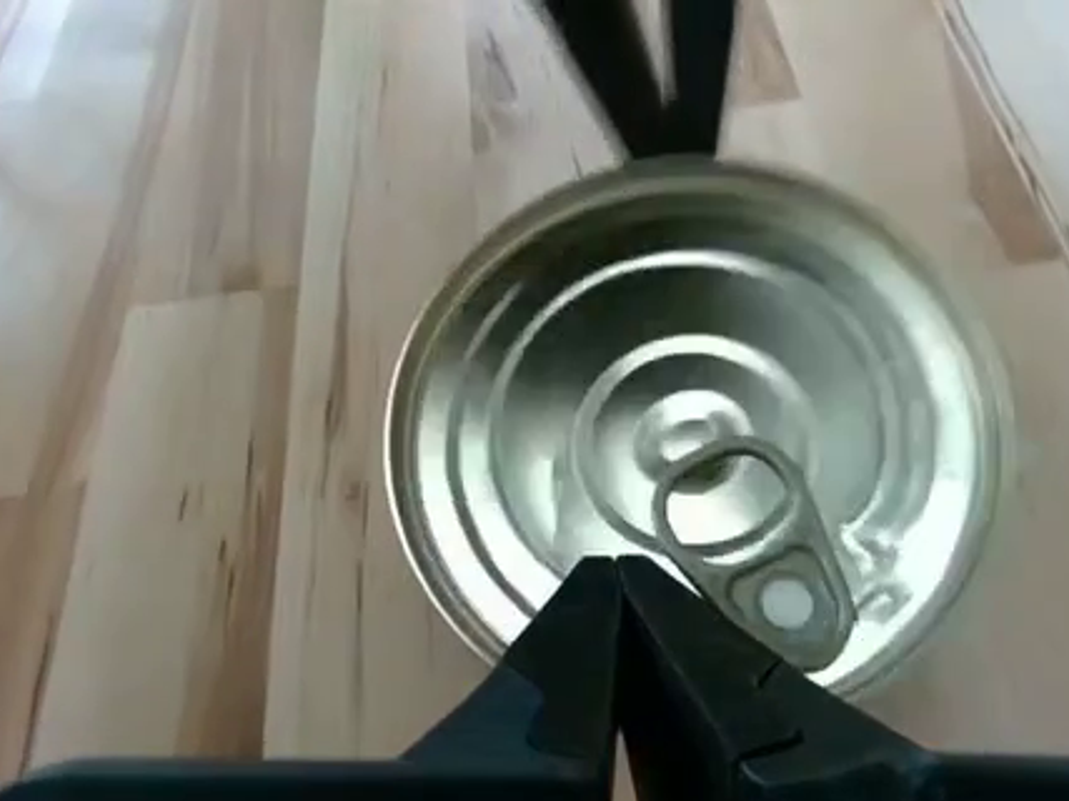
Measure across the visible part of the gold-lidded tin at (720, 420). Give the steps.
Actual size ≈ 9.2 cm
Edges: (393, 388), (1001, 448)
Size in the image = √((1001 − 393)² + (448 − 388)²) = 611 px
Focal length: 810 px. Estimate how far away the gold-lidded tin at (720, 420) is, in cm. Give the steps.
Depth = focal length × actual size / size in the image = 810 × 9.2 / 611 = 12.2 cm
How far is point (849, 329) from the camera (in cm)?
12.6
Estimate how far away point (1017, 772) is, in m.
0.035
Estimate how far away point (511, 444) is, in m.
0.129
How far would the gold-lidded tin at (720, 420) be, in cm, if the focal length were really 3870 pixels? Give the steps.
Depth = focal length × actual size / size in the image = 3870 × 9.2 / 611 = 58.3 cm
